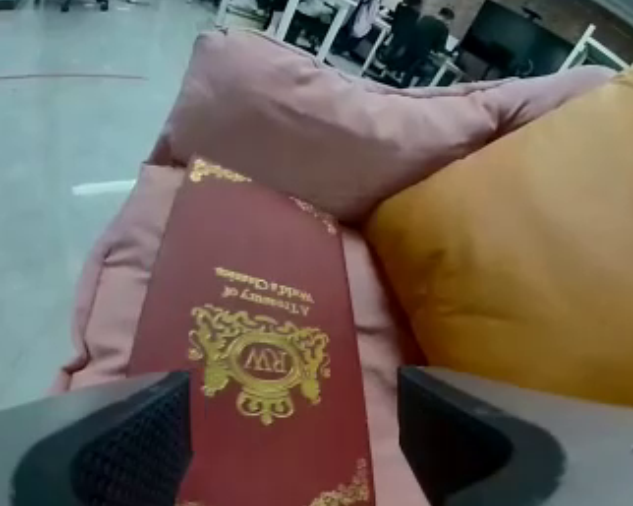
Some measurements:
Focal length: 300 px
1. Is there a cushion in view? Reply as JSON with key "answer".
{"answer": "yes"}
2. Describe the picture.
A dark red book with gold decoration lies on a pink cushioned seat beside a mustard-yellow cushion, with gripper jaws in front and an office-like room behind.
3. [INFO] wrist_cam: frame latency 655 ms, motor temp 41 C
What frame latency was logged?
The logged frame latency was 655 ms.
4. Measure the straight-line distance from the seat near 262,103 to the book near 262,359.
24 centimeters.
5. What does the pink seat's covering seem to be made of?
Soft fabric
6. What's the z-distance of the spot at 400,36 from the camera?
264 centimeters.
